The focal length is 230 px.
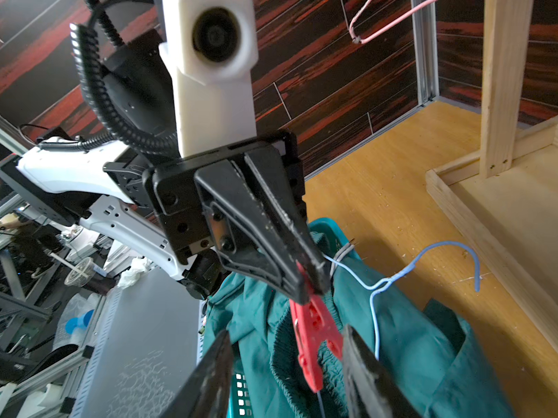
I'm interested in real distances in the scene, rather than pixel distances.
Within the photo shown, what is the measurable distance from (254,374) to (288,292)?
0.892 ft

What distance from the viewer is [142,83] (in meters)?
0.171

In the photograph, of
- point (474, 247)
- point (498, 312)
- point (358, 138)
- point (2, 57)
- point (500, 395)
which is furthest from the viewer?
point (358, 138)

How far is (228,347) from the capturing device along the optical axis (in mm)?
90

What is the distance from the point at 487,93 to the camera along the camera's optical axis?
0.361 metres

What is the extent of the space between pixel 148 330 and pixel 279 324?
21.25 inches

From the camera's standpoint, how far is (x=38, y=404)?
661 mm

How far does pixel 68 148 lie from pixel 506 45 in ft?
1.965

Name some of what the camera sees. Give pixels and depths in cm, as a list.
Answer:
- red clothespin (311, 336): 10.9 cm

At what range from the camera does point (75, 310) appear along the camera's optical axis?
50.49 inches

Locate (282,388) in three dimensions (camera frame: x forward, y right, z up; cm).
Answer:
(26.0, 0.4, -18.5)

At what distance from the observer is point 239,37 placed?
0.106 meters

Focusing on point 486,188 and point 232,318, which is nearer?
point 232,318

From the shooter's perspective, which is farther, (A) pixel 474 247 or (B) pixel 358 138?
(B) pixel 358 138

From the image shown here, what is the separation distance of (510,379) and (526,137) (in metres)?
0.391

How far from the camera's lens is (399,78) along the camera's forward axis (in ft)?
2.332

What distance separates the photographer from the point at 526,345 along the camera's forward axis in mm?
300

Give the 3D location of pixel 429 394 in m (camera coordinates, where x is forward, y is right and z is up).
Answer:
(0.223, 0.143, -0.165)
